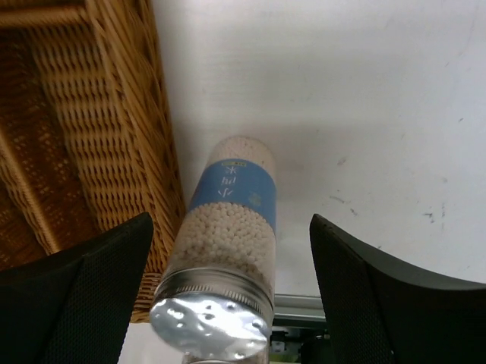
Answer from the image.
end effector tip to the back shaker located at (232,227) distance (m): 0.007
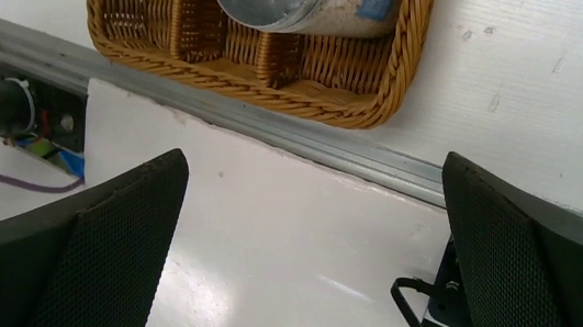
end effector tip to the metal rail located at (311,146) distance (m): 0.223
